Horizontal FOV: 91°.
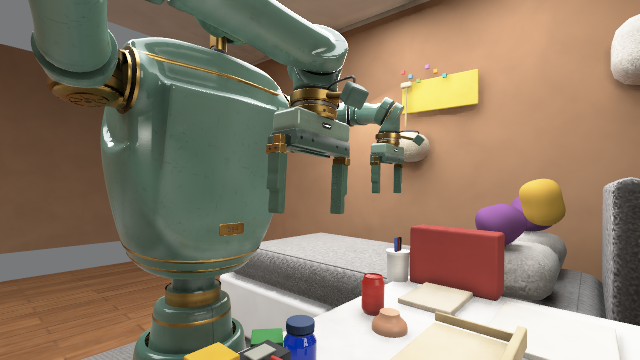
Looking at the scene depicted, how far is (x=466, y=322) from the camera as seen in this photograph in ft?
1.780

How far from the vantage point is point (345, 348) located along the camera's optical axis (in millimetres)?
567

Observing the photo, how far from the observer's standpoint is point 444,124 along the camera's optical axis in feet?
8.247

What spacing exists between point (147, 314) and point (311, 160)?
6.609 ft

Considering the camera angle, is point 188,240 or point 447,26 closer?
point 188,240

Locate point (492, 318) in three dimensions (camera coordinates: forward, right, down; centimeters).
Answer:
(71.0, 38.6, 31.0)

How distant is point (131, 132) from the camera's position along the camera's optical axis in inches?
22.37

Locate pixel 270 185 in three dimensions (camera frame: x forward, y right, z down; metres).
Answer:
(0.384, -0.060, 0.007)

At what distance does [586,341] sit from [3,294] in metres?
3.968

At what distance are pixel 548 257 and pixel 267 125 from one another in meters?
1.157

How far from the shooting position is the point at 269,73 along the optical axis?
12.878ft

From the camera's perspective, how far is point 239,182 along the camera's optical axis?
2.257 feet

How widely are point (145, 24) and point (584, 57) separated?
3725 millimetres

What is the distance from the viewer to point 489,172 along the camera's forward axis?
2295mm

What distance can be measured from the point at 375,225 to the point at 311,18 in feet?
6.741

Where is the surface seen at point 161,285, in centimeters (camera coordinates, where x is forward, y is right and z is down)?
(307.8, -154.0, 102.5)

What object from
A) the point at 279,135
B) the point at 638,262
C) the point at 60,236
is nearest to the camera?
the point at 279,135

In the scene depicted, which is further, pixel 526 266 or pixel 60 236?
pixel 60 236

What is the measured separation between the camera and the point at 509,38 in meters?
2.233

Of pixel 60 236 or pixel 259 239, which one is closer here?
pixel 259 239

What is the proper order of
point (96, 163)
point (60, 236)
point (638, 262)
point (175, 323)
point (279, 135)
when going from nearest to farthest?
point (279, 135), point (175, 323), point (638, 262), point (60, 236), point (96, 163)

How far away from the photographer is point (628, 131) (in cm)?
182.8

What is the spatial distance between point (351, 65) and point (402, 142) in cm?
110.1
